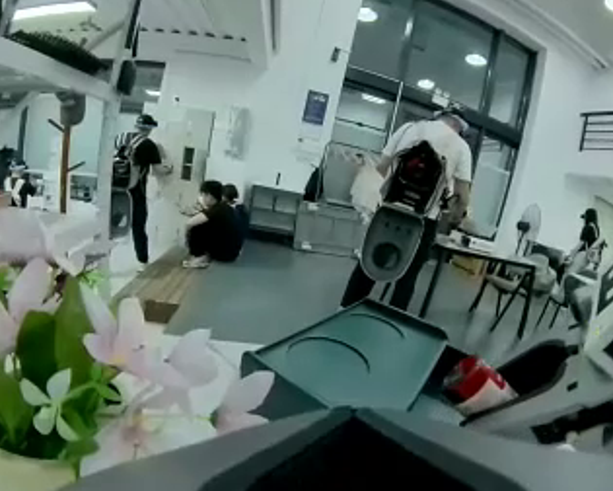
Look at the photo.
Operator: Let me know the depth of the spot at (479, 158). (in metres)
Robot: 4.56 meters.
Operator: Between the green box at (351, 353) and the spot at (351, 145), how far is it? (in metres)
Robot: 4.33 meters.
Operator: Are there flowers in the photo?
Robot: Yes, there are.
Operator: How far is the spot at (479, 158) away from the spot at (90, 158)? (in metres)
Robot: 6.37 meters.
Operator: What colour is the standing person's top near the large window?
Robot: The top is white.
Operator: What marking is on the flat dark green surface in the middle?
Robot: It has curved, arc-shaped lines on it.
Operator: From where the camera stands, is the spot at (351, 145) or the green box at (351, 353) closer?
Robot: The green box at (351, 353).
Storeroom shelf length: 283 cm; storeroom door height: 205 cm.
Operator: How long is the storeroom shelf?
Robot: The storeroom shelf is 283 cm long.
